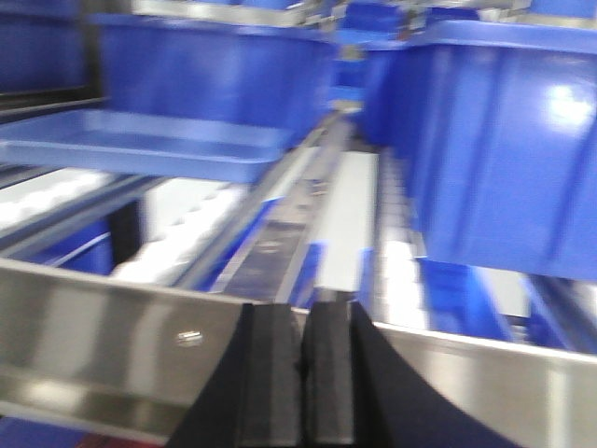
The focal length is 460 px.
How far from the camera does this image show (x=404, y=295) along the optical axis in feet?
0.949

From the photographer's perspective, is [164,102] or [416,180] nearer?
[416,180]

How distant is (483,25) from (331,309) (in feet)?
0.868

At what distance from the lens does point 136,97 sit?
0.699m

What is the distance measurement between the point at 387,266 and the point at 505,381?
0.119 m

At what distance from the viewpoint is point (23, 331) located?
0.840 feet

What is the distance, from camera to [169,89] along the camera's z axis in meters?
0.682

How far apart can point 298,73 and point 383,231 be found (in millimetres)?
352

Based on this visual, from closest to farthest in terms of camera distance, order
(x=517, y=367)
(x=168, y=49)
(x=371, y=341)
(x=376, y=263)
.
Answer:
(x=371, y=341)
(x=517, y=367)
(x=376, y=263)
(x=168, y=49)

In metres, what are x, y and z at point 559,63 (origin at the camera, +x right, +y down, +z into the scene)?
(0.170, -0.094, 0.297)

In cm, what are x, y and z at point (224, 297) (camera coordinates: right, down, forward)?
(-3.7, 4.6, 23.5)

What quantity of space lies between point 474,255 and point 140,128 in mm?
530

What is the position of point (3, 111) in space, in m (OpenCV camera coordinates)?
(-0.409, -0.135, 0.643)

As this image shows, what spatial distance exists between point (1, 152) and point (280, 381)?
20.42 inches

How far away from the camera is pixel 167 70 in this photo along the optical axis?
67.4 cm

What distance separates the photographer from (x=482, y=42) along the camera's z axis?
0.982 ft

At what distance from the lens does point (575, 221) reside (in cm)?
32.3

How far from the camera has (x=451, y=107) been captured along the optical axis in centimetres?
32.9

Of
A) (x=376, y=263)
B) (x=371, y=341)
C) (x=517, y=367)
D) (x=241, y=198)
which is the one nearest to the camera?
(x=371, y=341)

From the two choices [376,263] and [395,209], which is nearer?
[376,263]

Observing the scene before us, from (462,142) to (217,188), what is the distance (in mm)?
255

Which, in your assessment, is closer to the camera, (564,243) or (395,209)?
(564,243)

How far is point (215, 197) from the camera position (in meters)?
0.459
